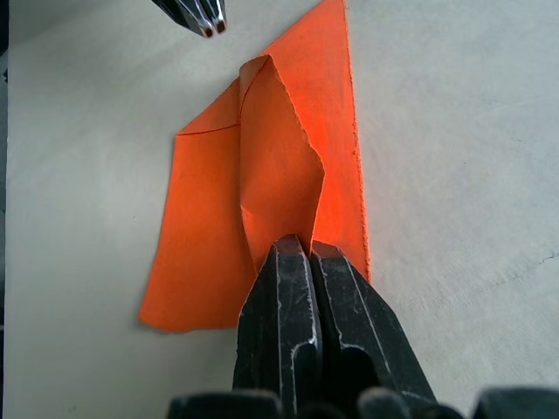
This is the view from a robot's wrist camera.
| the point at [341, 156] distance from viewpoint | 11.7 centimeters |
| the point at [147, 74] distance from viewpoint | 17.1 centimeters |
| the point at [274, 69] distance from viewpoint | 12.3 centimeters |
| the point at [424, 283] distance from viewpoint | 9.6 centimeters |
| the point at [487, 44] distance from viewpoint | 12.1 centimeters |
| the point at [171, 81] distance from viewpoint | 16.3 centimeters |
